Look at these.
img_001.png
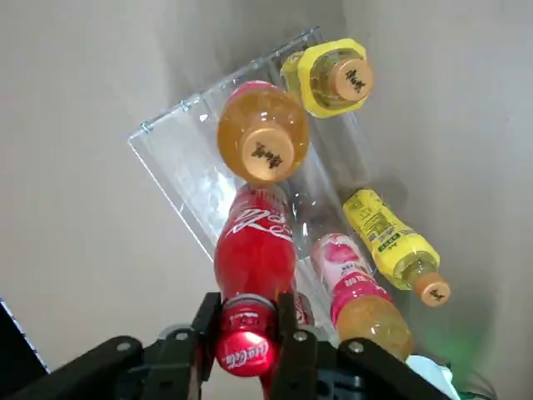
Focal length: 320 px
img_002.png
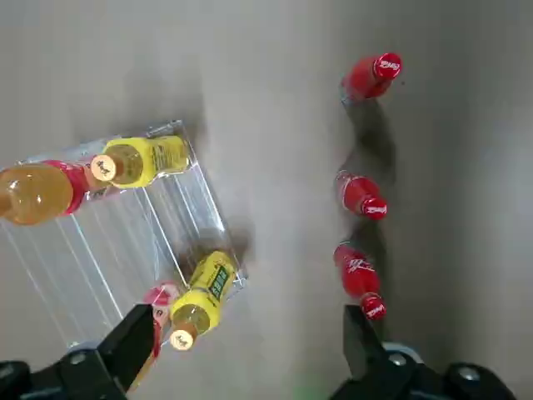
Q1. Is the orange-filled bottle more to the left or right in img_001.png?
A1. right

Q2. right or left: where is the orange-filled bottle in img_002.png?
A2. left

